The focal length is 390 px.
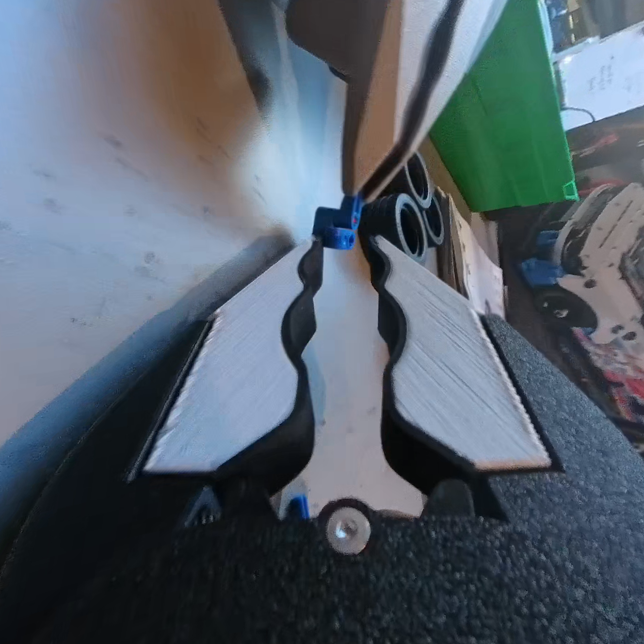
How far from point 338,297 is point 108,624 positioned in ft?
0.46

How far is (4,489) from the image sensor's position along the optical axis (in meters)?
0.08

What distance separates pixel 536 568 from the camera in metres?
0.05

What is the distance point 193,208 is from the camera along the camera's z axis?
0.393 ft

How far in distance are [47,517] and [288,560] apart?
3.7 centimetres

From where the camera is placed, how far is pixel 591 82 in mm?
2477

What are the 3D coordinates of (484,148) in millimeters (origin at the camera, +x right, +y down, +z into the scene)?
(148, -158, 325)

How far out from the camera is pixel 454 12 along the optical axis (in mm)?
121

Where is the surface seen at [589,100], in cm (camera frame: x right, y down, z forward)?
(199.6, -166.0, 258.6)

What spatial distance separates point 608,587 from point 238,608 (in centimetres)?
4.4

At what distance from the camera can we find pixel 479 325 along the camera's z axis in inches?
3.61

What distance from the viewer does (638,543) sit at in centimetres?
5.5

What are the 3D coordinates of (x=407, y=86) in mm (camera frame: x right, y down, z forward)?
(28, -77, 116)

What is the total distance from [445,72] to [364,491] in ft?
0.56

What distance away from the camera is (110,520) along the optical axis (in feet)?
0.20

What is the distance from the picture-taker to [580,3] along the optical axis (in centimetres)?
420.9

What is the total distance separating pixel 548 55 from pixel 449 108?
78 mm
